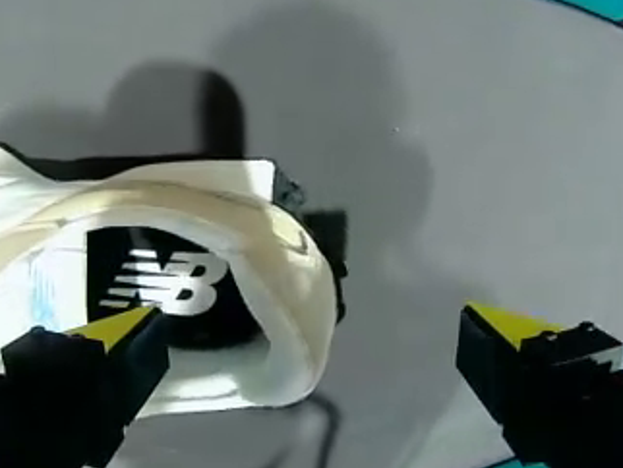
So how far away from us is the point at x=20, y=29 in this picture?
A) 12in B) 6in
B) 6in
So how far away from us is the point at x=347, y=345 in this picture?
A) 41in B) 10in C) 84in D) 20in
B) 10in
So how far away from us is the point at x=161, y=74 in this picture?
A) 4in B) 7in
B) 7in
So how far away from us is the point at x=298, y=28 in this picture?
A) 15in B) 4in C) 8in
C) 8in
